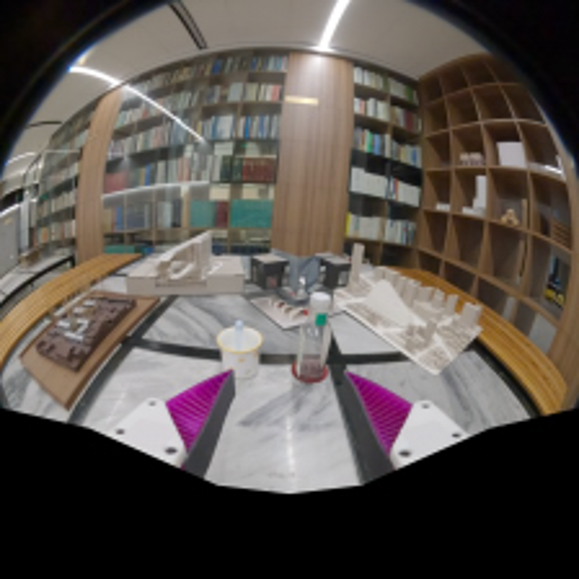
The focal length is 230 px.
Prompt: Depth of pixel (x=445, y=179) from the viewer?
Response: 199.1 cm.

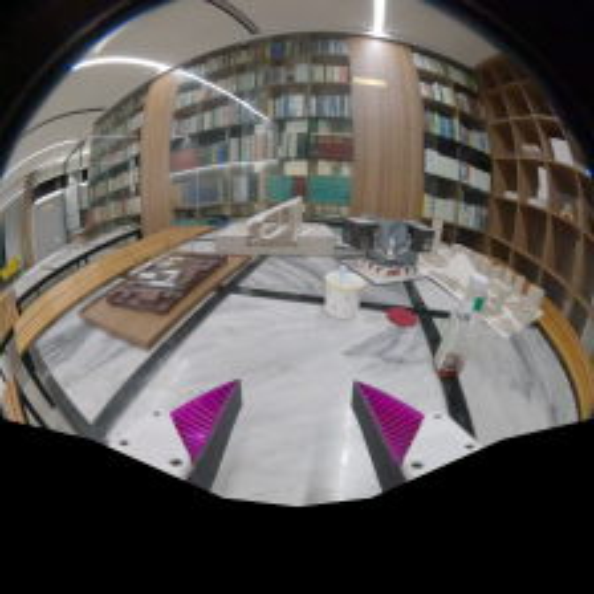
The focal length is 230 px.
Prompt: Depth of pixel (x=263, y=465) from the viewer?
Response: 24.6 cm.

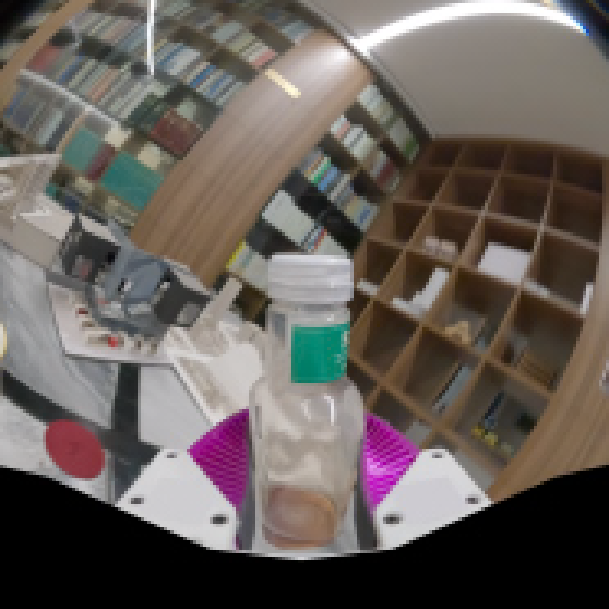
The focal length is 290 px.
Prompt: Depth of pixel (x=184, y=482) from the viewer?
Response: 7.7 cm.

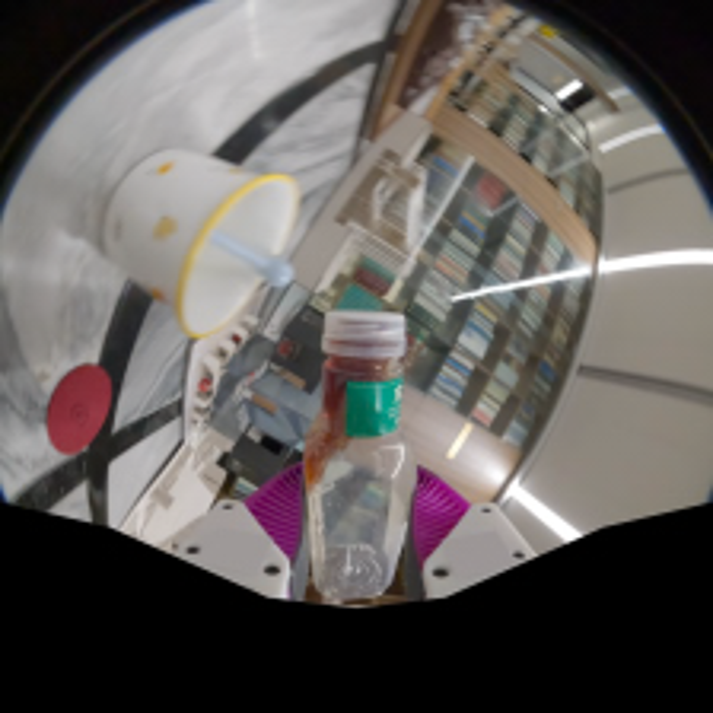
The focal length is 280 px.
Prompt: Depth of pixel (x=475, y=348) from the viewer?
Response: 223.3 cm.

